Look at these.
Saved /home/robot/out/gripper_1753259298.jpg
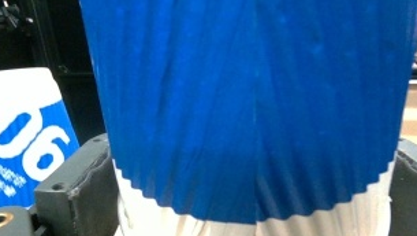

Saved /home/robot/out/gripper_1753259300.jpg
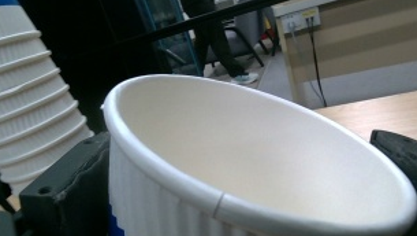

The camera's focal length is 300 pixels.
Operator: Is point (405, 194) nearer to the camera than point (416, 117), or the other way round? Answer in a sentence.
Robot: In this photo, of point (416, 117) and point (405, 194), the one closer to the camera is point (405, 194).
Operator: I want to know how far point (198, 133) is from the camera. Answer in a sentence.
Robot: Point (198, 133) has a depth from the camera of 12.0 cm.
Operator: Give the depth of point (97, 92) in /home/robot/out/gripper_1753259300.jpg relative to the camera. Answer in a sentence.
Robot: In camera coordinates, point (97, 92) in /home/robot/out/gripper_1753259300.jpg has a depth of 143.8 cm.
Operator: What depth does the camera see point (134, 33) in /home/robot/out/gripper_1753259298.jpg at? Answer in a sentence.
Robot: In camera coordinates, point (134, 33) in /home/robot/out/gripper_1753259298.jpg has a depth of 4.7 cm.
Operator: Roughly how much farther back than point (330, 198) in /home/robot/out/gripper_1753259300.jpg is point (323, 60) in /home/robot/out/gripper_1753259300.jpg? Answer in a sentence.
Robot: The distance from the camera to point (323, 60) in /home/robot/out/gripper_1753259300.jpg exceeds that to point (330, 198) in /home/robot/out/gripper_1753259300.jpg by 135.1 cm.
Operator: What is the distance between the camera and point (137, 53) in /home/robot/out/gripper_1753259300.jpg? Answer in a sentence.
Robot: From the look of it, point (137, 53) in /home/robot/out/gripper_1753259300.jpg is 145.7 cm from the camera.
